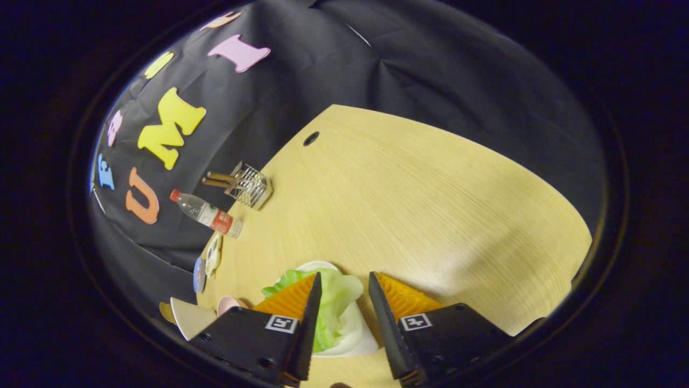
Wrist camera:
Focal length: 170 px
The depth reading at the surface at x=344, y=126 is 15.7 in.
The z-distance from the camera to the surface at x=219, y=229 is 14.1 in.
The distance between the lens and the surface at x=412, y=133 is 9.7 in.
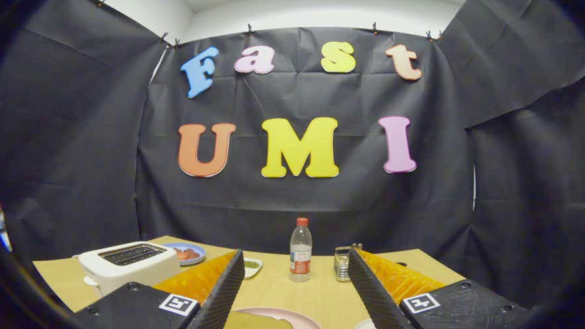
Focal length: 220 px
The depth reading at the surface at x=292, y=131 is 39.7 in.
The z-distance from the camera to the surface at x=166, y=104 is 40.4 in.
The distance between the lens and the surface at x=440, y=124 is 35.2 in.
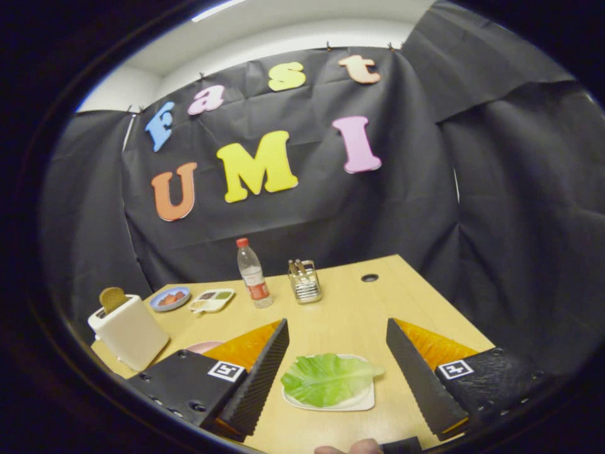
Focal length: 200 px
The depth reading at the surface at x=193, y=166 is 35.4 in.
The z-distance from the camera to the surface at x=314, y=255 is 36.0 in.
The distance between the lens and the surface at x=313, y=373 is 8.8 in.
